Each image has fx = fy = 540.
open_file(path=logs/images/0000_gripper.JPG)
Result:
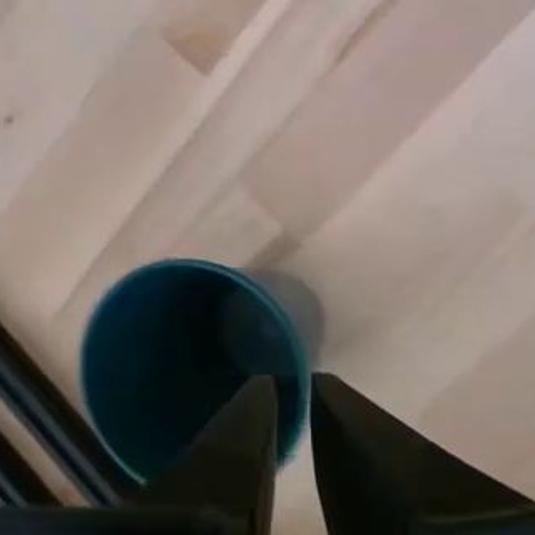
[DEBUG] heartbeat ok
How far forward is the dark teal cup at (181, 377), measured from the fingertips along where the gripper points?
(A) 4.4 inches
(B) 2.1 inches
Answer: A
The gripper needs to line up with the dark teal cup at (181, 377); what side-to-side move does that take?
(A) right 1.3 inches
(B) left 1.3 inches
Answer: B
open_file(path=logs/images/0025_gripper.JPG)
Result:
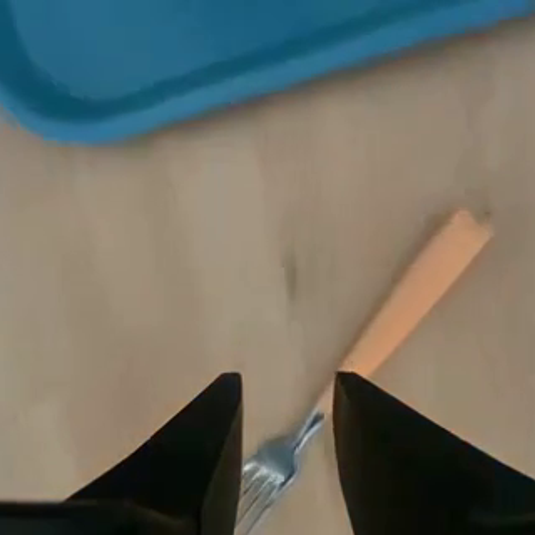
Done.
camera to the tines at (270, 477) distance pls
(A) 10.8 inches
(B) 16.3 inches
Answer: A
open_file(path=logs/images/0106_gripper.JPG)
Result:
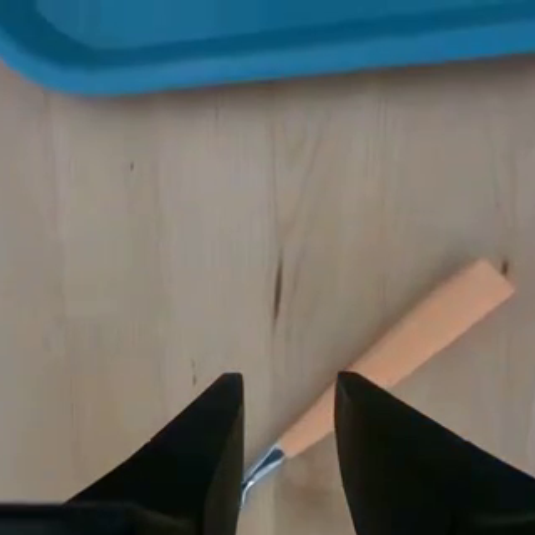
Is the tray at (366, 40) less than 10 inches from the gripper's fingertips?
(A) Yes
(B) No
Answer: A
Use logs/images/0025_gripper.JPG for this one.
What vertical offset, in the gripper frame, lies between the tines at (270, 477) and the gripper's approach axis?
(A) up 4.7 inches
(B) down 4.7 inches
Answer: B
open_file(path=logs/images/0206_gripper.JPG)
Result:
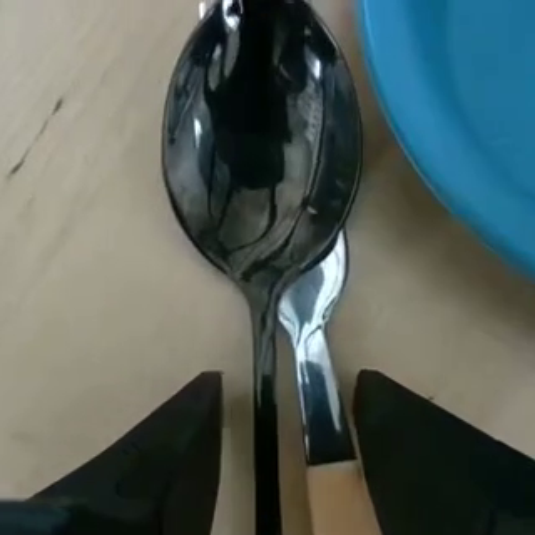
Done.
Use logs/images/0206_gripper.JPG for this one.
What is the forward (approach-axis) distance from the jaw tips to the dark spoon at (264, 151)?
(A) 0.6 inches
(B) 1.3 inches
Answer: A
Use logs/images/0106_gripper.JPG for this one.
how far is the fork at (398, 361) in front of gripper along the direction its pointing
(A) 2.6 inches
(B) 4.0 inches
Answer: B
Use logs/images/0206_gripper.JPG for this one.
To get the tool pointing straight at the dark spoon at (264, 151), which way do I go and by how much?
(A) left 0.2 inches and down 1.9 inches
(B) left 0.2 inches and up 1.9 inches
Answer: B
